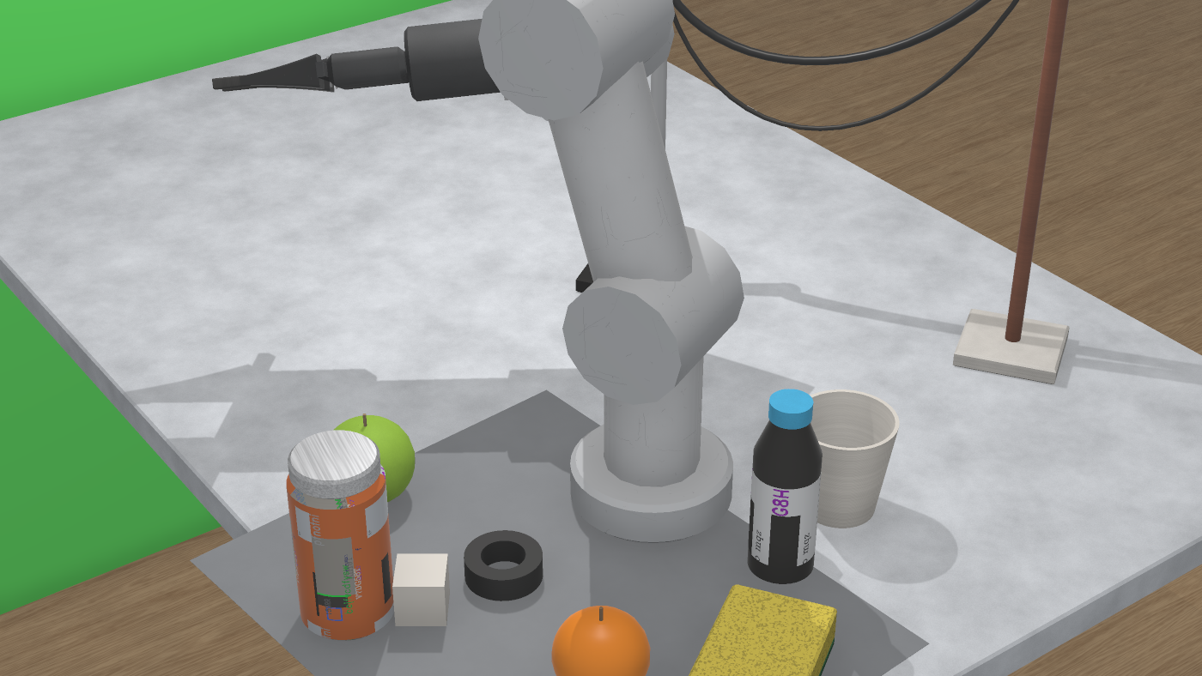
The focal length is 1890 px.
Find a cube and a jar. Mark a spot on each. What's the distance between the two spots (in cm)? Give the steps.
Cube: pixel (421, 590), depth: about 128.9 cm
Jar: pixel (340, 534), depth: about 123.8 cm
Gap across the image: about 6.5 cm
Depth gap = 128.9 - 123.8 = 5.1 cm
Total distance = sqrt(gap across the image^2 + depth gap^2) = sqrt(6.5^2 + 5.1^2) = 8.3 cm
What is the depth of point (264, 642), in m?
2.212
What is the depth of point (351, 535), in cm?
124.0
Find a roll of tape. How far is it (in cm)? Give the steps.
Pixel: (505, 578)
Edge pixels: (464, 565), (542, 565)
Size in pixels = 542 - 464 = 78 px
Actual size: about 5.4 cm
Distance = focal length * actual size / size in pixels = 1890 * 5.4 / 78 = 130.8 cm
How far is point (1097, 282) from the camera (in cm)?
290.7
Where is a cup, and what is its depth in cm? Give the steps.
Pixel: (852, 467)
Edge pixels: (855, 390), (855, 526)
Size in pixels = 526 - 390 = 136 px
Actual size: about 10.1 cm
Distance = focal length * actual size / size in pixels = 1890 * 10.1 / 136 = 140.4 cm
